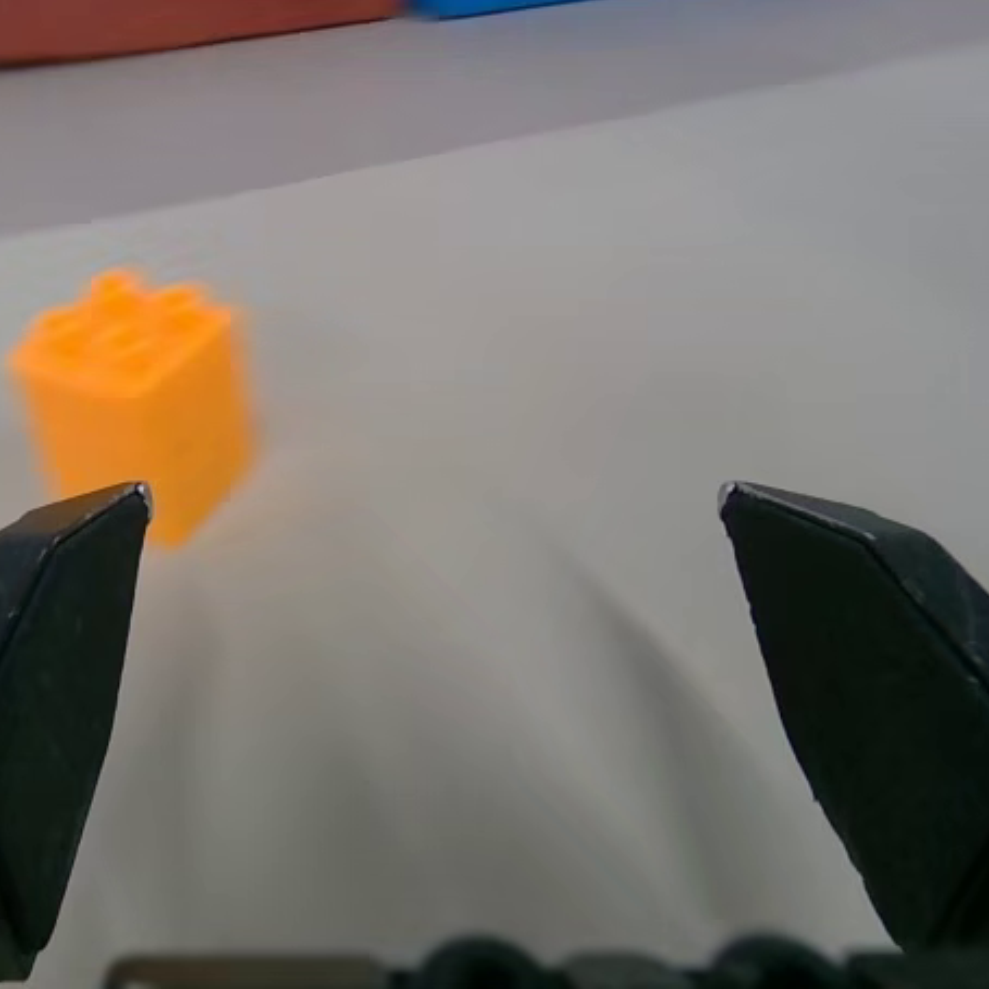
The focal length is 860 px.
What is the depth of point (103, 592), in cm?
8.6
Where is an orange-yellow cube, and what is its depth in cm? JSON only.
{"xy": [135, 390], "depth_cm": 15.4}
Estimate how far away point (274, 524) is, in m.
0.180
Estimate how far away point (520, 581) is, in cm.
16.5
